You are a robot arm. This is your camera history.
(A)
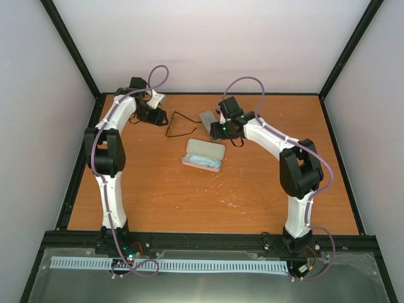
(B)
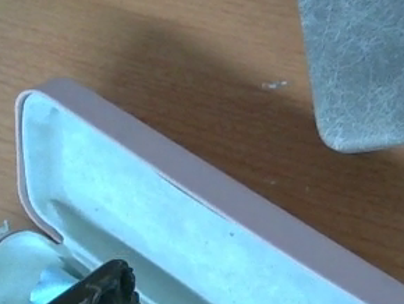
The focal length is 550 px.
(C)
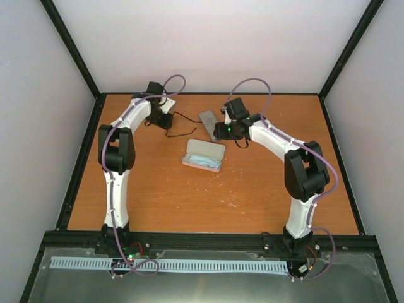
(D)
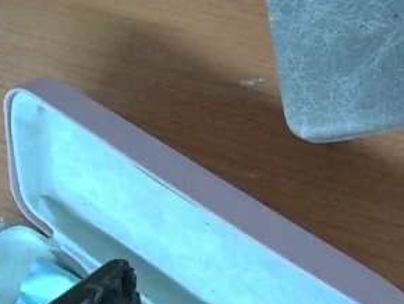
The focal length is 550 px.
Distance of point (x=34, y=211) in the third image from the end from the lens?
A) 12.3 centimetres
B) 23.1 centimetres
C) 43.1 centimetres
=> B)
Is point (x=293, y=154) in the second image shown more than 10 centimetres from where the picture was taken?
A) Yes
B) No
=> A)
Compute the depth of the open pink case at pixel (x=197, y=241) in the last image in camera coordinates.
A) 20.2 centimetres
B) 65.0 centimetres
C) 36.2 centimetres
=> A)
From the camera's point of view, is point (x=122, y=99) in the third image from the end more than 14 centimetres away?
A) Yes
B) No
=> A)
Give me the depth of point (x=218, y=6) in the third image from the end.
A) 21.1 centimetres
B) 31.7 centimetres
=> A)
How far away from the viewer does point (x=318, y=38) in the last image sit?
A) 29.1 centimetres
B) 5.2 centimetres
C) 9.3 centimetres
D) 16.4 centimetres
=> D)
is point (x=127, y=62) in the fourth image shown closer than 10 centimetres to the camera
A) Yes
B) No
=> B)
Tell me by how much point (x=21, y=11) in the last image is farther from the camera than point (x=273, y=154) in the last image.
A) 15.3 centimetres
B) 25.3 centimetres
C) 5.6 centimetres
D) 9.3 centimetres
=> C)
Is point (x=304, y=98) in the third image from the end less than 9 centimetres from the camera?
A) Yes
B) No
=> B)
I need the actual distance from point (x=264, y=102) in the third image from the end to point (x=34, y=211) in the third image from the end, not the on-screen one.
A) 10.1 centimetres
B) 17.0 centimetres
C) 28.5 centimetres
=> A)
